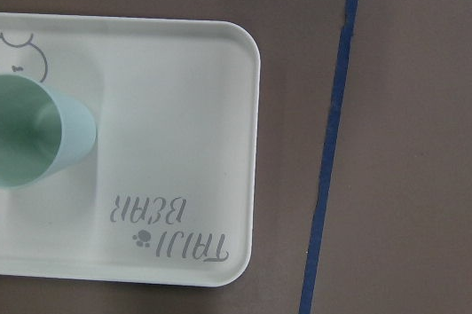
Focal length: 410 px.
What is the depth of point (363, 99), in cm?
34.8
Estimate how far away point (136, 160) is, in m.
0.355
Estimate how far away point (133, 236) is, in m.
0.360
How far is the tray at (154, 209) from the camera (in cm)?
35.2
